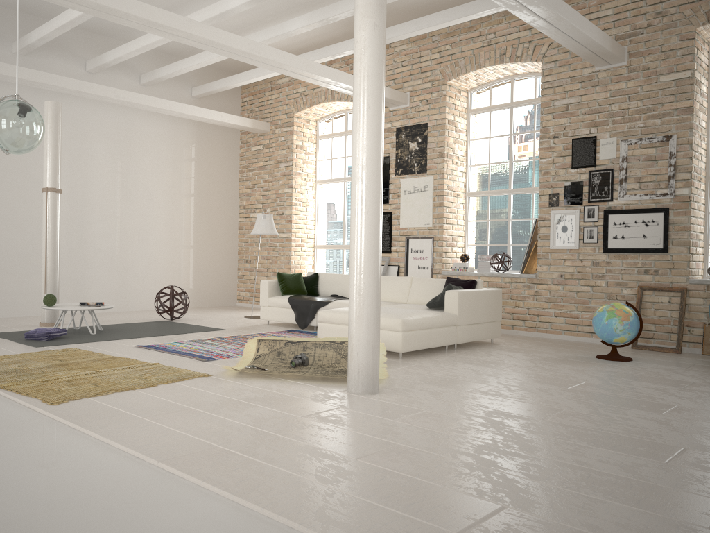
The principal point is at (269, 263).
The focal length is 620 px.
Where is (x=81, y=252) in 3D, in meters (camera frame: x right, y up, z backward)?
(-3.19, 0.18, -10.46)

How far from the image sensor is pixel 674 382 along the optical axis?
209 inches

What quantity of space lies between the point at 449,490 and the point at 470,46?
795 cm

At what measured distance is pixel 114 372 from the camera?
5259mm

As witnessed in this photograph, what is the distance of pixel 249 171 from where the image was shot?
12.6 meters

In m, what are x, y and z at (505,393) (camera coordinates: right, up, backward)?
(1.81, -1.00, -4.75)

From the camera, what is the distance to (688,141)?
7141mm

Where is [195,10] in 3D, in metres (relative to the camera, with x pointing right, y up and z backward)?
(-1.14, 3.88, -9.48)

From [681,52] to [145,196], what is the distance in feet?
27.1

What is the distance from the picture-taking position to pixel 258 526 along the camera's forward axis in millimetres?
2363

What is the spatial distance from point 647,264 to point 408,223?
134 inches

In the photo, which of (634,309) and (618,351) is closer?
(634,309)

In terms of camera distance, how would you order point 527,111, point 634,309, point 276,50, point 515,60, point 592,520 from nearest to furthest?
1. point 592,520
2. point 634,309
3. point 276,50
4. point 515,60
5. point 527,111

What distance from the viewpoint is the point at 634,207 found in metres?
7.55

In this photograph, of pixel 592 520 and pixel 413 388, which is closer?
pixel 592 520

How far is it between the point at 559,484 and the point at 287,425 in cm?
152

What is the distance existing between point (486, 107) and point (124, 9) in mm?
5870

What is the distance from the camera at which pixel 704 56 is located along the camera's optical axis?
737 centimetres

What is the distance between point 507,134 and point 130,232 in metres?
6.50

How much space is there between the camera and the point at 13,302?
9.68 meters

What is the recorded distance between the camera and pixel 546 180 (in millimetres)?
8308

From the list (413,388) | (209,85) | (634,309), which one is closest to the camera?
(413,388)
